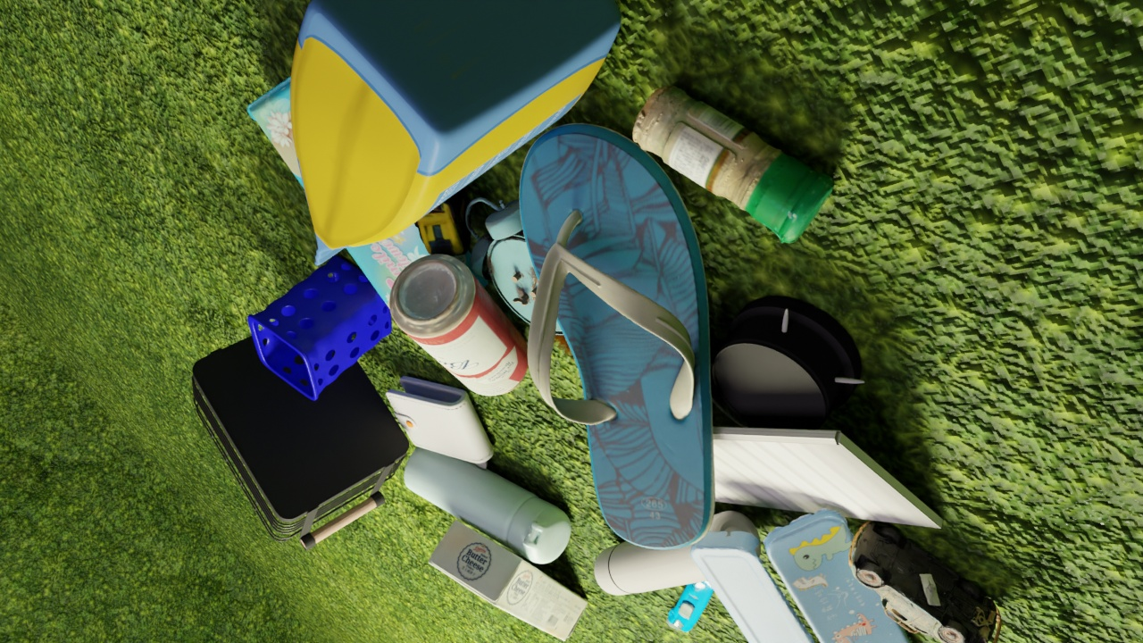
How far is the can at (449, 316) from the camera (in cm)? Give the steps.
Edges: (404, 268), (519, 383)
Actual size parallel to the image plane ≈ 13.2 cm
Size in pixels = √((519 − 404)² + (383 − 268)²) = 163 px
Focal length ≈ 820 px
Depth = focal length × actual size ÷ size in pixels = 820 × 13.2 ÷ 163 = 66.4 cm
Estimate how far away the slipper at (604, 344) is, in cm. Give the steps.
Edges: (577, 124), (693, 543)
Actual size parallel to the image plane ≈ 28.0 cm
Size in pixels = √((693 − 577)² + (543 − 124)²) = 435 px
Depth = focal length × actual size ÷ size in pixels = 820 × 28.0 ÷ 435 = 52.8 cm
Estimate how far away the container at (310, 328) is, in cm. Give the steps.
Edges: (268, 369), (375, 290)
Actual size parallel to the image plane ≈ 13.6 cm
Size in pixels = √((375 − 268)² + (369 − 290)²) = 133 px
Depth = focal length × actual size ÷ size in pixels = 820 × 13.6 ÷ 133 = 83.8 cm
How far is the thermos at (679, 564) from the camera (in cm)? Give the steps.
Edges: (596, 582), (757, 531)
Actual size parallel to the image plane ≈ 15.9 cm
Size in pixels = √((757 − 596)² + (582 − 531)²) = 169 px
Depth = focal length × actual size ÷ size in pixels = 820 × 15.9 ÷ 169 = 77.1 cm
